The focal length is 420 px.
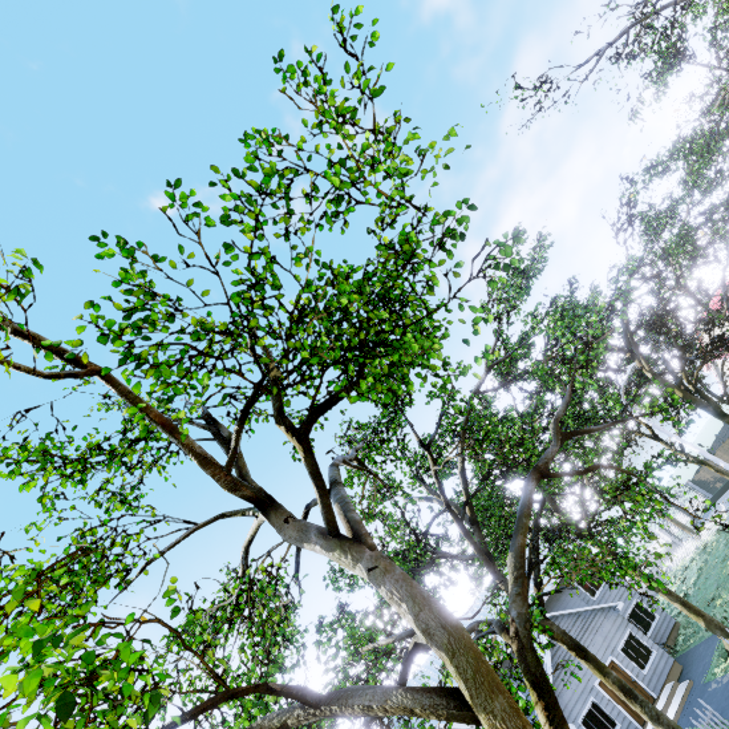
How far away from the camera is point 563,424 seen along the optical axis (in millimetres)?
18759

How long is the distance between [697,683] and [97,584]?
23.8 meters

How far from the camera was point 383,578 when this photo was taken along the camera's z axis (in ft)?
17.2

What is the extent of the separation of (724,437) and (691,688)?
40190 mm

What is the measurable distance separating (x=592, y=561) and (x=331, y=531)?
372 inches

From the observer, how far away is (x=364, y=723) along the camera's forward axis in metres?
5.92

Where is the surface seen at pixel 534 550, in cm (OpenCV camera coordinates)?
(604, 654, 1514)

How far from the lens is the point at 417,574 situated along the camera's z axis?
50.3ft

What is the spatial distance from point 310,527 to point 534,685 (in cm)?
326

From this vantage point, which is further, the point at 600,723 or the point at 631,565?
the point at 600,723

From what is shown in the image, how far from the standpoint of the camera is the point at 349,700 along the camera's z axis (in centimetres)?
516

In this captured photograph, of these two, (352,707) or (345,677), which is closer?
(352,707)

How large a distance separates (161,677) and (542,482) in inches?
584

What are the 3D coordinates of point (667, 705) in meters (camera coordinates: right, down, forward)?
(13.43, 15.05, 18.98)

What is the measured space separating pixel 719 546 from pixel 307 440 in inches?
1375

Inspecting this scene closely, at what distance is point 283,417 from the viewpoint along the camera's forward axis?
19.7 feet

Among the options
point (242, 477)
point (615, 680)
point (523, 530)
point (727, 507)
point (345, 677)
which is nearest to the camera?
point (523, 530)

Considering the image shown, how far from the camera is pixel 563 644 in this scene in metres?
13.3

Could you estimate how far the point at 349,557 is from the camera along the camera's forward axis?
5.61 m

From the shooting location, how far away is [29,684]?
84.0 inches

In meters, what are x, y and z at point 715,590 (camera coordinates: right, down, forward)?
(19.59, 12.53, 23.51)

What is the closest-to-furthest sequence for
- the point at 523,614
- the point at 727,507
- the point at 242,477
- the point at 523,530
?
the point at 523,614, the point at 523,530, the point at 242,477, the point at 727,507

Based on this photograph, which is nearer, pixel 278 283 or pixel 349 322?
pixel 278 283
